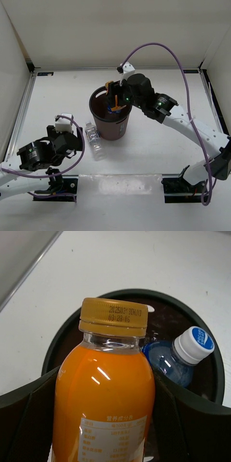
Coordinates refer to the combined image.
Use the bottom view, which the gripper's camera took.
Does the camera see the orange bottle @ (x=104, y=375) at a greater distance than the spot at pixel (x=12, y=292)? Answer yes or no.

No

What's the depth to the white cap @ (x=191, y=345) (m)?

Around 0.163 metres

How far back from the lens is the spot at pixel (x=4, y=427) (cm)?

Around 6.8 centimetres

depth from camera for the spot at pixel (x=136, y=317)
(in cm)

Around 10.6 centimetres

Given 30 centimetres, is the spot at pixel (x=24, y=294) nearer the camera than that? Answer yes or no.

No

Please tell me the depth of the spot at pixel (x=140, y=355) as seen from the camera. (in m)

Around 0.116 metres

